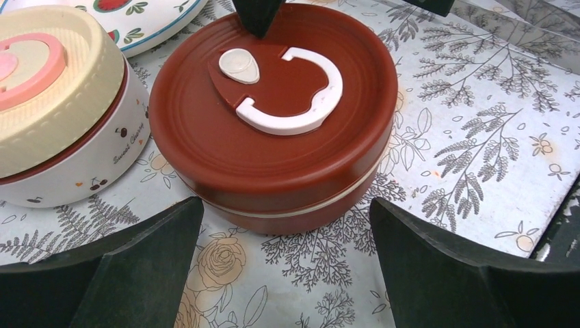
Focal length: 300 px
Give your best guess for how wide the red lid near (258, 172) is.
A: 18 centimeters
B: 30 centimeters
C: 11 centimeters
Answer:
C
Do you think the red lid near (258, 172) or the cream lid near (61, 57) is closer to the camera?
A: the red lid
B: the cream lid
Answer:
A
How far from the camera would you say the cream-lidded pot near (75, 130) is?
A: 15 centimeters
B: 22 centimeters
C: 10 centimeters
D: 6 centimeters
Answer:
A
Can you measure the cream lid near (61, 57) to the cream-lidded pot near (75, 130)?
A: 4 centimeters
B: 8 centimeters
C: 2 centimeters
D: 1 centimeter
Answer:
A
